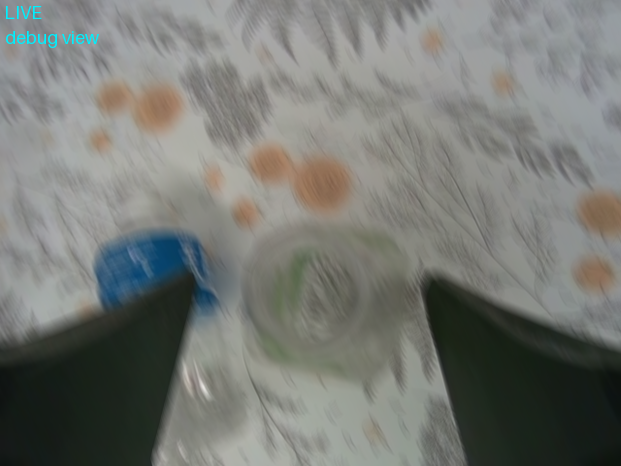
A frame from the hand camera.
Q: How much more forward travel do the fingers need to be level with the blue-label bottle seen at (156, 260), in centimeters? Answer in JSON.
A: {"result_cm": 3.9}
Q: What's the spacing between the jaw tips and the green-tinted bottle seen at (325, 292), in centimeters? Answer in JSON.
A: {"result_cm": 10.1}
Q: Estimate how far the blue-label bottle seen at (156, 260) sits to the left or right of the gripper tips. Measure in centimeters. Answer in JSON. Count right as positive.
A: {"right_cm": -8.3}
